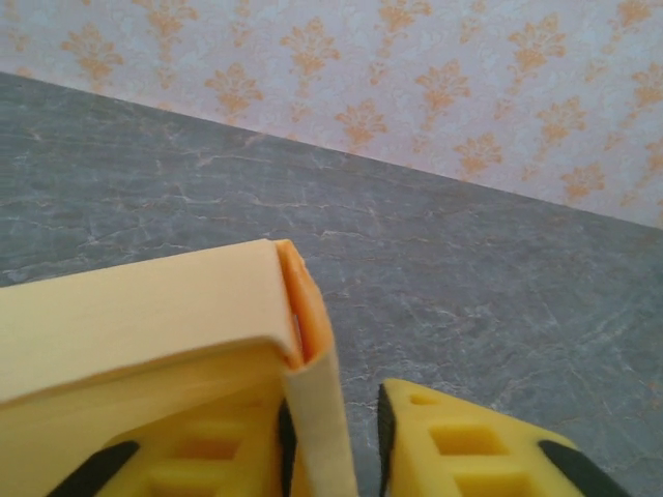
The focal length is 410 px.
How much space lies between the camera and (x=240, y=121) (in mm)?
450

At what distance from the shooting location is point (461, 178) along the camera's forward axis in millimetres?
496

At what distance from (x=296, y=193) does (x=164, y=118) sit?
170 mm

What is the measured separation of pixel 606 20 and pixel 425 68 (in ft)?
0.568

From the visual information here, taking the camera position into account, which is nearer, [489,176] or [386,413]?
[386,413]

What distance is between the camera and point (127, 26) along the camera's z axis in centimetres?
39.1

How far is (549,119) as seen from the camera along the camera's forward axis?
0.449 metres

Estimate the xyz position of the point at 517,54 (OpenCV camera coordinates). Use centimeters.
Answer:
(18.3, -19.2, 40.5)

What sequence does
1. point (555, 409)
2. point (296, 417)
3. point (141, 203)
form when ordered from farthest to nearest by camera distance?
point (141, 203), point (555, 409), point (296, 417)

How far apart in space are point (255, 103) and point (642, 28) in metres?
0.391

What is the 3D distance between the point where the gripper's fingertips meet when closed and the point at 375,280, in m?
0.231

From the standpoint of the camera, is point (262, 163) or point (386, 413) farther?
point (262, 163)

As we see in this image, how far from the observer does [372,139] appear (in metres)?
0.465

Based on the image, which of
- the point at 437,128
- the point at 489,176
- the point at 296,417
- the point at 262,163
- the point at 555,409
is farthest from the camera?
the point at 489,176

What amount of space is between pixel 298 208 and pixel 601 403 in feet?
0.914

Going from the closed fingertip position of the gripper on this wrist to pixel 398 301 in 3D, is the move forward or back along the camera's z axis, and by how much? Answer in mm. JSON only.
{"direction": "forward", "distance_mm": 218}

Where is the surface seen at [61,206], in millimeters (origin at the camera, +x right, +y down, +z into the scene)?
(-200, -28, 293)

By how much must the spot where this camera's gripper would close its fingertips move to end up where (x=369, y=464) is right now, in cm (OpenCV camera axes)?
(1.8, 8.2, 12.1)

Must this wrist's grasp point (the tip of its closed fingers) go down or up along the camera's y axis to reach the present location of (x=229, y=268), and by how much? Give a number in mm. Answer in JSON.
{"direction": "up", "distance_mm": 30}

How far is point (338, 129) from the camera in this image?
1.502 feet

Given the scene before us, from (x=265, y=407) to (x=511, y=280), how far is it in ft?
1.117

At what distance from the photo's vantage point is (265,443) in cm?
6.4

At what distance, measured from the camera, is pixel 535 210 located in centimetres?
48.6

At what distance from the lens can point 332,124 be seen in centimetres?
45.4

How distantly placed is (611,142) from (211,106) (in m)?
0.458

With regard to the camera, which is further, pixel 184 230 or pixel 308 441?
pixel 184 230

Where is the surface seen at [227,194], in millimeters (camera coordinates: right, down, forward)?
(-95, -45, 354)
